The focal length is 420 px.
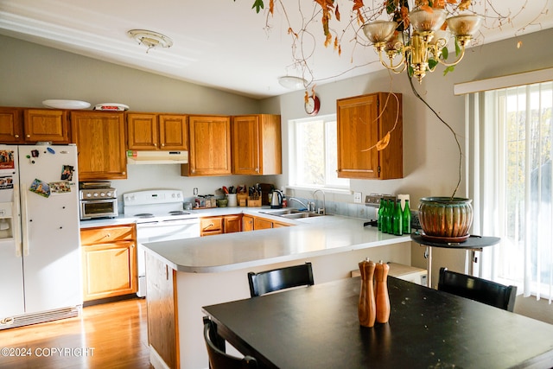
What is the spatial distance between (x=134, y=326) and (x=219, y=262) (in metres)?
1.84

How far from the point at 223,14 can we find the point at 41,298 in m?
3.11

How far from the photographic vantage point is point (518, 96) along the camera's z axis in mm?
2799

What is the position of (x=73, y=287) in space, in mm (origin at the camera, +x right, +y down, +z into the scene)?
(-1996, 1009, 4168)

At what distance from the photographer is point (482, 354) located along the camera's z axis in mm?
1315

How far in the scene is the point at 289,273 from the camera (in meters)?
2.22

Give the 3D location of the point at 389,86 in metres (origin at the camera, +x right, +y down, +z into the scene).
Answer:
(1.02, -0.88, 3.84)

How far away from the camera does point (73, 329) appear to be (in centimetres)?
385

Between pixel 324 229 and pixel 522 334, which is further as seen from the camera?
pixel 324 229

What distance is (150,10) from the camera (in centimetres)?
323

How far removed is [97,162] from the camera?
4.65 m

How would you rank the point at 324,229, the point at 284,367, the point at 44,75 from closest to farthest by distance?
the point at 284,367 < the point at 324,229 < the point at 44,75

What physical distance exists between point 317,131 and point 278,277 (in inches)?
121

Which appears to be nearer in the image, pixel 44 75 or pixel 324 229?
pixel 324 229

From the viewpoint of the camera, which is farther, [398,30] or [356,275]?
[356,275]

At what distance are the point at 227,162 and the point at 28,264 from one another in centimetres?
246

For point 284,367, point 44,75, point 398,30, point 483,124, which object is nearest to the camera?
point 284,367

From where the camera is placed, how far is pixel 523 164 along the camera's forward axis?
280cm

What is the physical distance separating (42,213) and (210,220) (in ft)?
5.78

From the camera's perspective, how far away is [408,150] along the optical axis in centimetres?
372

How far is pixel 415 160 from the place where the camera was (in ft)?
12.0

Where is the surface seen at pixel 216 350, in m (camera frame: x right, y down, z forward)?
(-0.19, 0.52, 1.33)

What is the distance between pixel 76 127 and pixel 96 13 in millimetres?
1470
